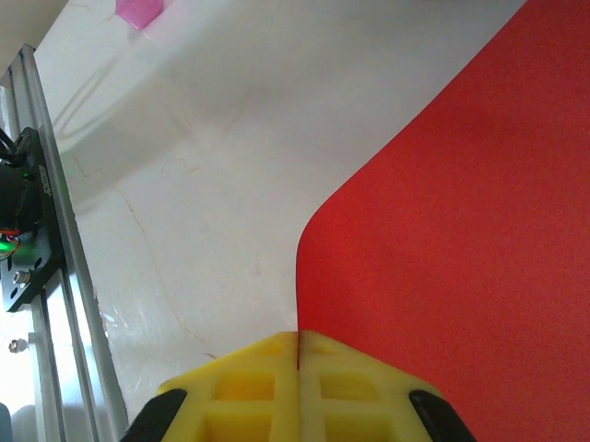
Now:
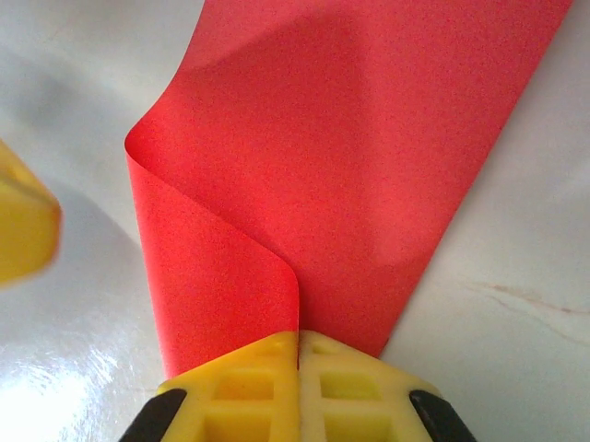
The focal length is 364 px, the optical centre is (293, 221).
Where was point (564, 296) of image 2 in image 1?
out of view
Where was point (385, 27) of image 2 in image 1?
out of view
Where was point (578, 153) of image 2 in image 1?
out of view
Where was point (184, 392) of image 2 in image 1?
on the gripper
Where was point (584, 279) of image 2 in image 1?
out of view
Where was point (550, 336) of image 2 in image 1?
out of view
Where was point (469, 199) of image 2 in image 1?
out of view
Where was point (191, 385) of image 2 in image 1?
on the gripper
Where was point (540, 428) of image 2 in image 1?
out of view
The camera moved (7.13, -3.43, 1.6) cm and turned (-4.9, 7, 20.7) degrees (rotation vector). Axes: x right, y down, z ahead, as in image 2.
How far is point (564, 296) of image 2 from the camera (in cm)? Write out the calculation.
Match in image 1: out of view, so can't triangulate
Depth by eye: about 6.9 cm
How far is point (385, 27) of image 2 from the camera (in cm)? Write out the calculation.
Match in image 1: out of view, so can't triangulate
Depth by eye: about 8.7 cm
